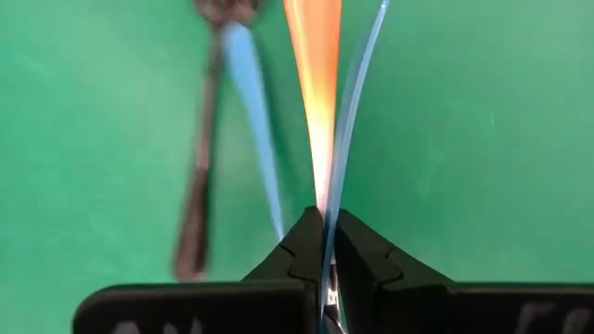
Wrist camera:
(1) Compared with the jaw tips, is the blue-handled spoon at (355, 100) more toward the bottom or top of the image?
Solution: The blue-handled spoon at (355, 100) is nearer the top of the image than the jaw tips.
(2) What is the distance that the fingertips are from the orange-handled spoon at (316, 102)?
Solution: 52 mm, roughly.
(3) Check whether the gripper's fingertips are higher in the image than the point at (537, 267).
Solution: Yes.
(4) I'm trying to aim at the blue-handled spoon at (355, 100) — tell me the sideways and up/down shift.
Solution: Shift 14 mm right and 39 mm up.
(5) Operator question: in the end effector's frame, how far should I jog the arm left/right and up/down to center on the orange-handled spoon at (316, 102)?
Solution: Move 3 mm left and 38 mm up.
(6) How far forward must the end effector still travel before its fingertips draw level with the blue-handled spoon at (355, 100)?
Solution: It's 40 mm.
